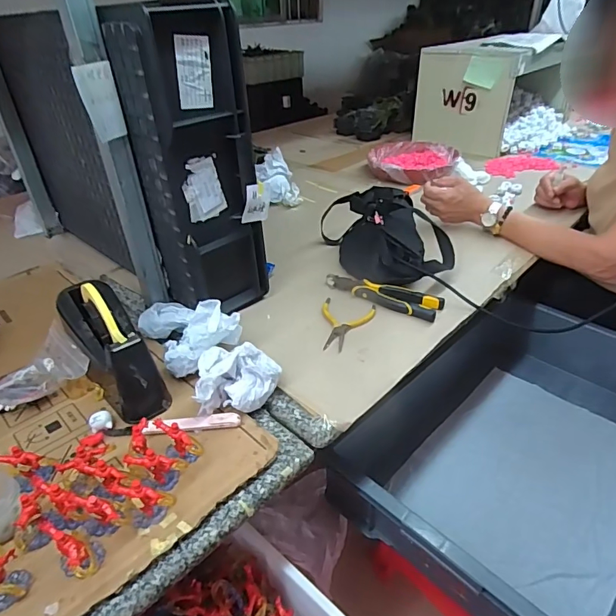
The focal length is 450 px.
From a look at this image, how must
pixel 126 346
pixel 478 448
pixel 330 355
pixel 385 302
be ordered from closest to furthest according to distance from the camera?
pixel 126 346 < pixel 330 355 < pixel 385 302 < pixel 478 448

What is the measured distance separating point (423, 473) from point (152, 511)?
1.608 ft

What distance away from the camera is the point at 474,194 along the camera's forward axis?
35.96 inches

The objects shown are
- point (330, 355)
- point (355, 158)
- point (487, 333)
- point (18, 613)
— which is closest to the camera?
point (18, 613)

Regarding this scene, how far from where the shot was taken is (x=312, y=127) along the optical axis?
1.919 metres

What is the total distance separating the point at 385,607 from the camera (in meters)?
1.007

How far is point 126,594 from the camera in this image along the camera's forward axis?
38.1 centimetres

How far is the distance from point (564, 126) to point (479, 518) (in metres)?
1.603

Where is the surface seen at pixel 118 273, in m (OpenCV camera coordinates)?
(-0.373, -0.069, 0.885)

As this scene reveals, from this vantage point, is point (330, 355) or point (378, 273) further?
point (378, 273)

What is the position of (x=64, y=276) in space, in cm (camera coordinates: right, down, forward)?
(-47.8, -6.1, 87.8)

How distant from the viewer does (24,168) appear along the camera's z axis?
0.947 m

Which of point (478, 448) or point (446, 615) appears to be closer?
point (478, 448)

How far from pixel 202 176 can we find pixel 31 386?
1.162ft

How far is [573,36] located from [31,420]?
1210mm

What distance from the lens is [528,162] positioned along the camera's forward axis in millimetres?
1341

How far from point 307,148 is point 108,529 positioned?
4.819 ft

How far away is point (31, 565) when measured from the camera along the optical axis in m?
0.406

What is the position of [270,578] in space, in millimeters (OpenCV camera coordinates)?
(-48, 350, 572)

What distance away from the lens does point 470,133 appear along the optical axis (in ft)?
4.890

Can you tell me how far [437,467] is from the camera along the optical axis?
2.532ft

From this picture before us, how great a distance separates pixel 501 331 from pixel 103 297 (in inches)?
31.69
